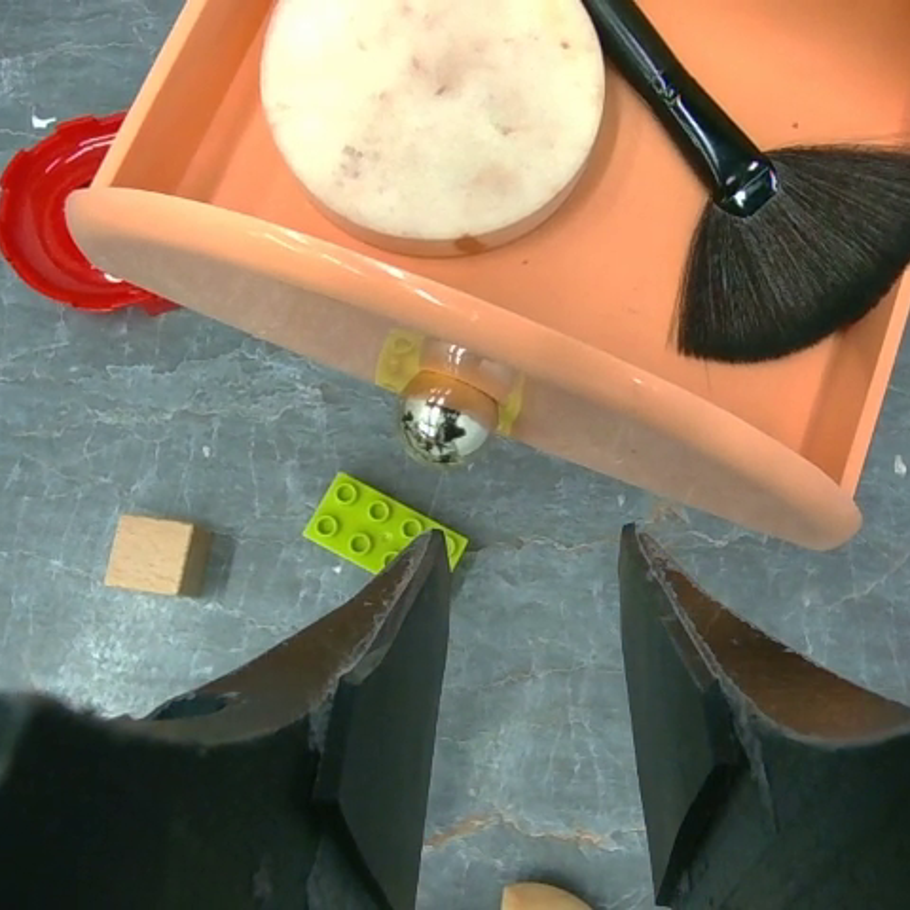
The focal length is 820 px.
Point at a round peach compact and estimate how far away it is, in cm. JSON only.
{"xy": [431, 105], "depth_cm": 20.9}
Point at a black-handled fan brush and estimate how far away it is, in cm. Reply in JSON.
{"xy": [804, 249], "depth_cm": 21.2}
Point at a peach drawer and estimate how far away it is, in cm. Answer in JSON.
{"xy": [501, 363], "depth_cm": 14.9}
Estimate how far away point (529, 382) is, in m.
0.15
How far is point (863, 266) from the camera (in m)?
0.21
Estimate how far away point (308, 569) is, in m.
0.36
